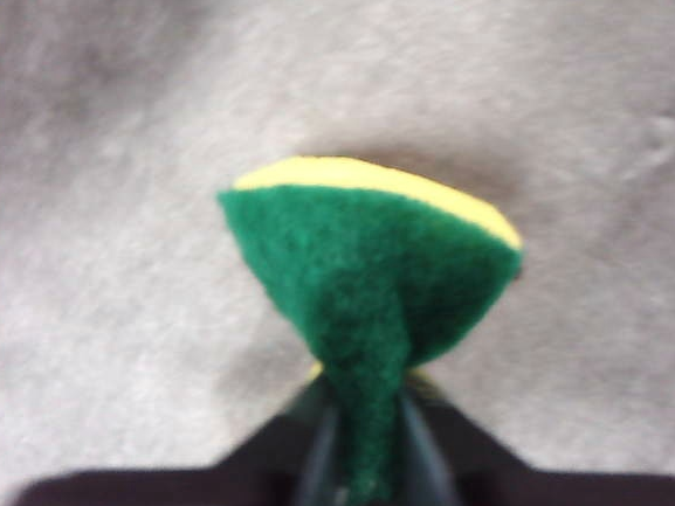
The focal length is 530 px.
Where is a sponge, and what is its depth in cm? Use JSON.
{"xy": [381, 261], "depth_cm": 10.9}
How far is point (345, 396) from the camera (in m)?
0.11
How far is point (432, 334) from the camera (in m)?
0.12
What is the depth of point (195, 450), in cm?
14.8
